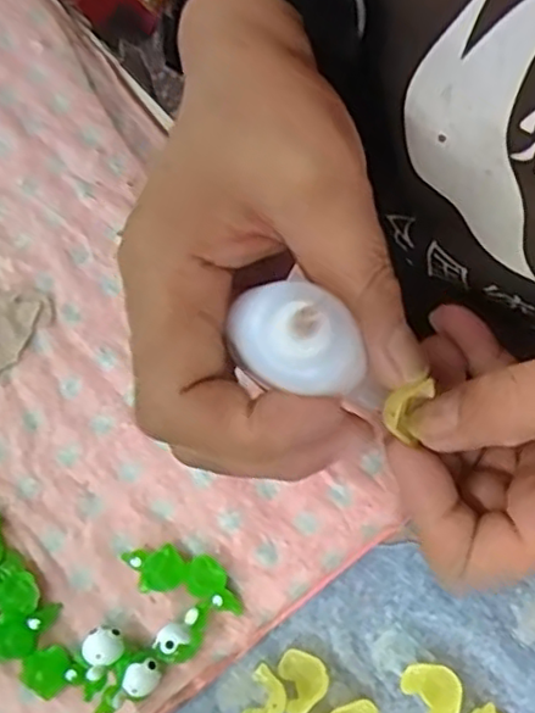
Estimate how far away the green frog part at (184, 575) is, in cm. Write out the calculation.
Endpoints: (121, 559), (235, 587)
Actual size ≈ 4.4 cm
Apparent size = sqrt((235 - 121)^2 + (587 - 559)^2) = 117 px
Focal length ≈ 740 px
Distance from the camera = focal length * actual size / apparent size = 740 * 4.4 / 117 = 27.8 cm
